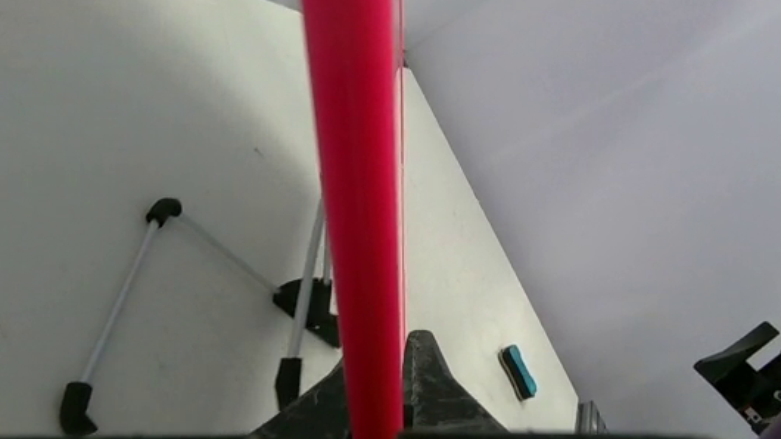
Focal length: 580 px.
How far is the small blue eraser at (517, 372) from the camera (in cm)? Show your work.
Actual size ~ 7.4 cm
Edge pixels: (505, 347), (529, 396)
Size in the image = sqrt((529 - 505)**2 + (396 - 347)**2) = 55 px
Depth = focal length * actual size / size in the image = 580 * 7.4 / 55 = 78.0 cm
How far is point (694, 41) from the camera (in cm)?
91.3
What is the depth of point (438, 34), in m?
1.019
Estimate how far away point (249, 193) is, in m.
0.435
